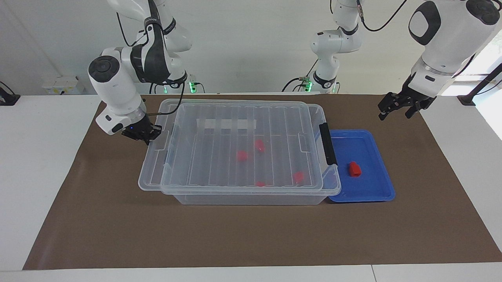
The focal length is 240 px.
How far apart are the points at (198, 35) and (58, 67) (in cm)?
108.7
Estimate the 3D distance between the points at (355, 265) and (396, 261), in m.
0.14
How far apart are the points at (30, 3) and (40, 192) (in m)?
1.24
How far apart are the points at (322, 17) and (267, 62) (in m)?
0.49
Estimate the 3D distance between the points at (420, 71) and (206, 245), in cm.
80.6
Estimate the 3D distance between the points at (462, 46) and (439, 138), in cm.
75.6
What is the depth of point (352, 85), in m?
2.05
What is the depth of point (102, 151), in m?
1.03
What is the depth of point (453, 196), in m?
0.95
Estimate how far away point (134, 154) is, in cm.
102.5
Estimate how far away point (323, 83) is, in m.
1.31
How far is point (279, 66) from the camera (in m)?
1.86
